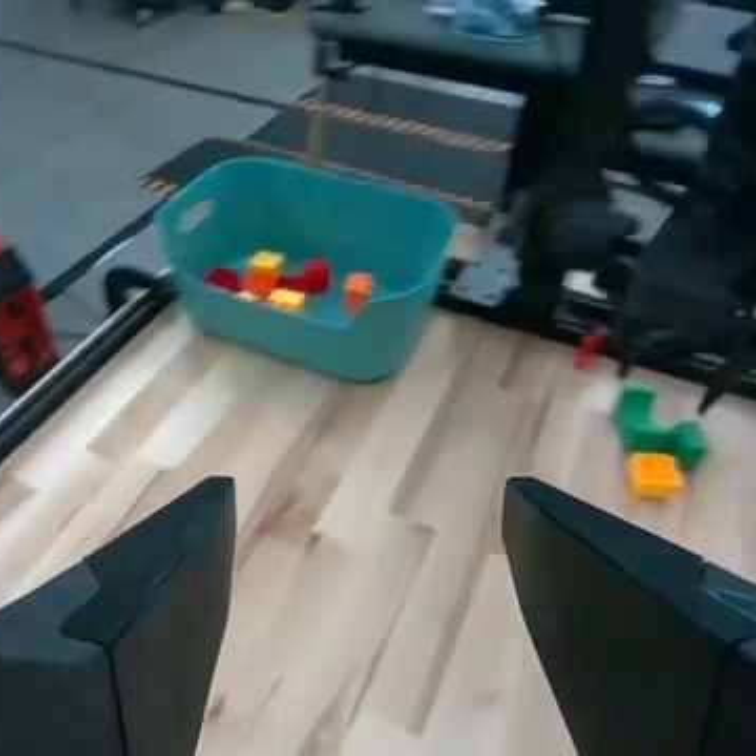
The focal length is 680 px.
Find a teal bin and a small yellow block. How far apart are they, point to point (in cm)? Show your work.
Teal bin: pixel (265, 202), depth ≈ 77.4 cm
Small yellow block: pixel (652, 469), depth ≈ 57.3 cm
Gap across the image ≈ 44.0 cm
Depth gap = 77.4 − 57.3 = 20.1 cm
Straight-line distance = √(gap across the image² + depth gap²) = √(44.0² + 20.1²) = 48.4 cm
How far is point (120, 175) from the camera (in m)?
2.749
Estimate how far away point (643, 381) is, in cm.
68.1
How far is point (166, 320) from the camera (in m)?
0.737
